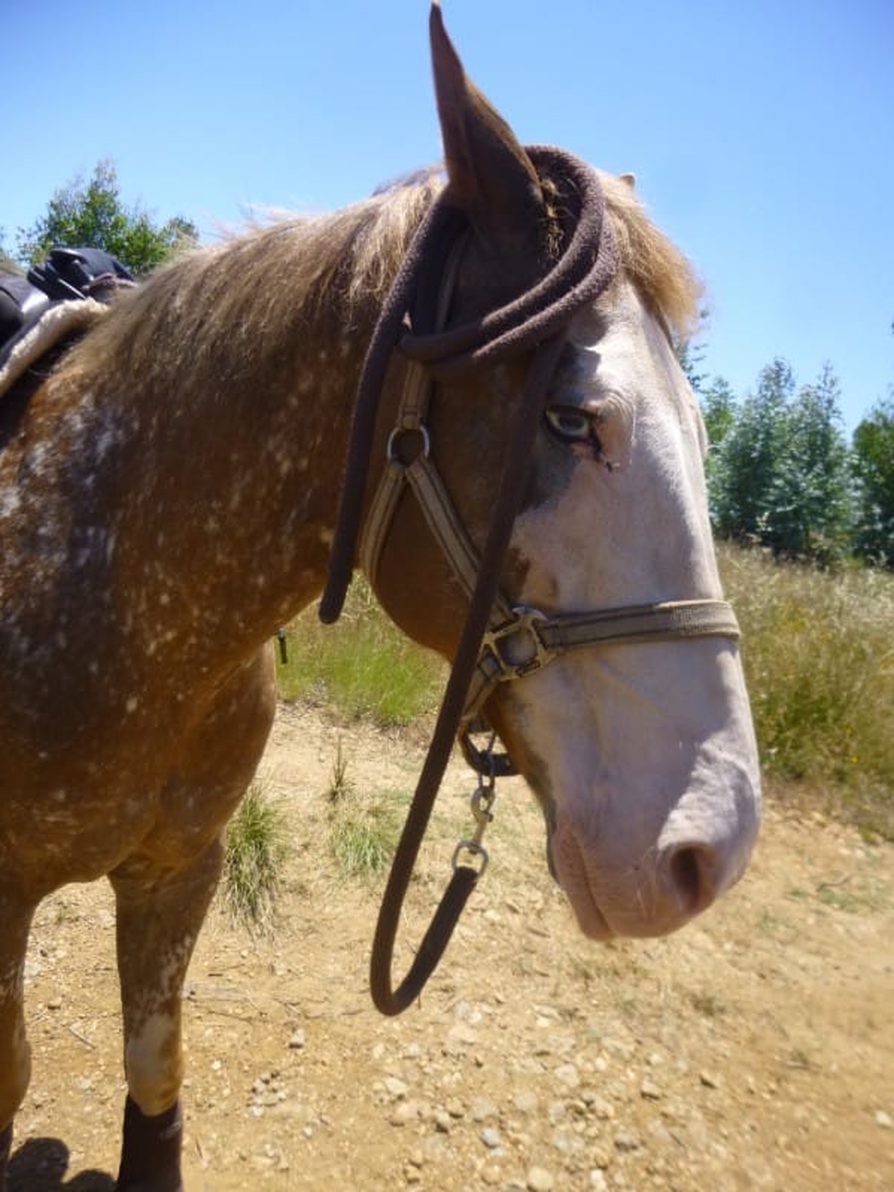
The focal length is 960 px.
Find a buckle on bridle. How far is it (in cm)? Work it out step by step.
Location: (513, 636)
Endpoints: (496, 680), (538, 610)
Size in the image = √((538 − 496)² + (680 − 610)²) = 82 px
Actual size ≈ 5.5 cm
Depth = focal length × actual size / size in the image = 960 × 5.5 / 82 = 64.4 cm
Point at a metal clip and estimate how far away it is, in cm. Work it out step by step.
Location: (480, 821)
Endpoints: (479, 876), (492, 738)
Size in the image = √((492 − 479)² + (876 − 738)²) = 139 px
Actual size ≈ 10.6 cm
Depth = focal length × actual size / size in the image = 960 × 10.6 / 139 = 73.2 cm
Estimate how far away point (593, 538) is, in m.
0.627
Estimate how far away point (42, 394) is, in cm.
86.2
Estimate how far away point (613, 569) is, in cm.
62.4
